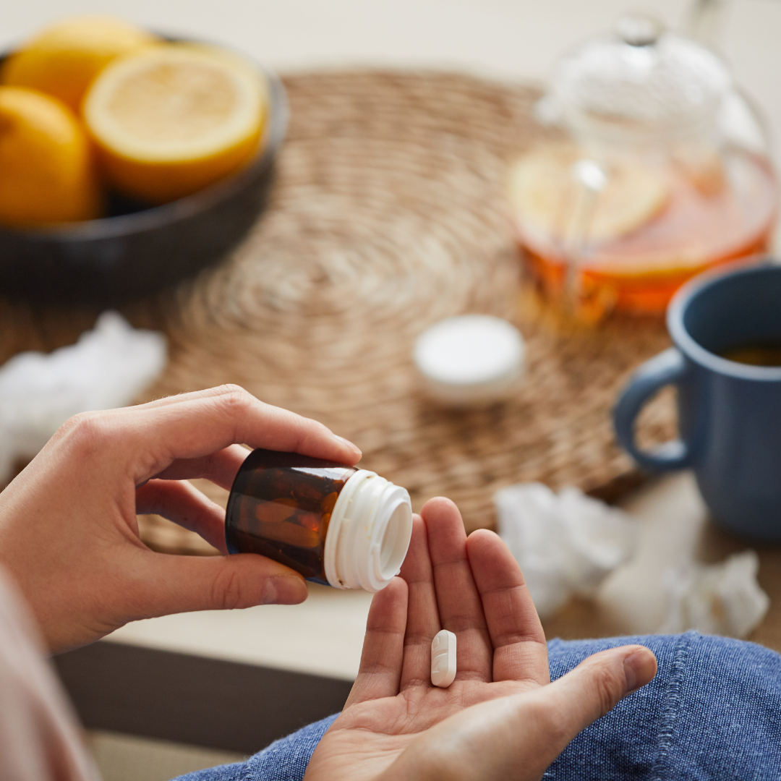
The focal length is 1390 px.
> please estimate depth for the amber pill bottle at x=320, y=518
(1) 4.3 inches
(2) 8.7 inches
(3) 17.8 inches
(3) 17.8 inches
> I'd like the real length of the amber pill bottle at x=320, y=518, please.
(1) 1.2 inches
(2) 2.4 inches
(2) 2.4 inches
> Planning a pinch grasp on the white tissue at x=560, y=540: how wide is it?
(1) 2.3 inches
(2) 0.9 inches
(3) 1.4 inches
(1) 2.3 inches
